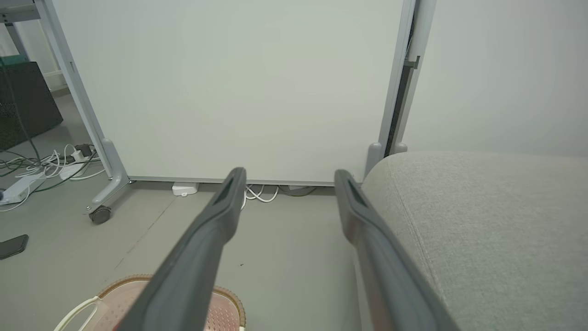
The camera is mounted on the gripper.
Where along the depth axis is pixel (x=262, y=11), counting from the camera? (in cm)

Roughly 55.4 centimeters from the viewpoint.

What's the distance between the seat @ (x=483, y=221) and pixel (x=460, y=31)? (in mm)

Somewhere around 522 millimeters.

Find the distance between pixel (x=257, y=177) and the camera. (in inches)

32.4 inches.

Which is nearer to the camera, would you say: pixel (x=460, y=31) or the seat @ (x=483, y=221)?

The seat @ (x=483, y=221) is closer to the camera.

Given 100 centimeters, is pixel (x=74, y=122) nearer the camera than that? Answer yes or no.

no

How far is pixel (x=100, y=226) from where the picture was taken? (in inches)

Approximately 29.2 inches.

